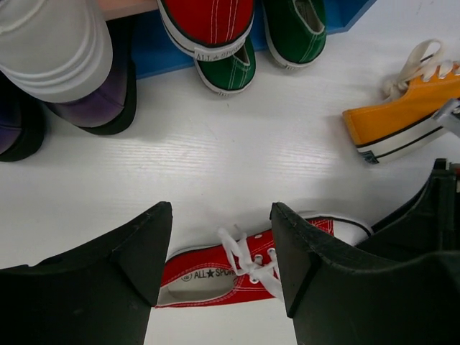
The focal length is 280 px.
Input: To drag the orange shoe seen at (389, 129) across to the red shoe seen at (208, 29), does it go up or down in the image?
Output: up
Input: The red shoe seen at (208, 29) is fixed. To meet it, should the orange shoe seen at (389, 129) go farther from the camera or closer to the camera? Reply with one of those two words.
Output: closer
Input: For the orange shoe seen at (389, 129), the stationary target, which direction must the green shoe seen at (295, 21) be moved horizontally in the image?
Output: right
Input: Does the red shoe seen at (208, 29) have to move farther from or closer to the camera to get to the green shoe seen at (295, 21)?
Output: farther
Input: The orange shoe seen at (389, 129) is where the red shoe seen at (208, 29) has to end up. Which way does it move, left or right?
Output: right
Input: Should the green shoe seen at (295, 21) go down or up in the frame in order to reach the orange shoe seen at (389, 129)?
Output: down
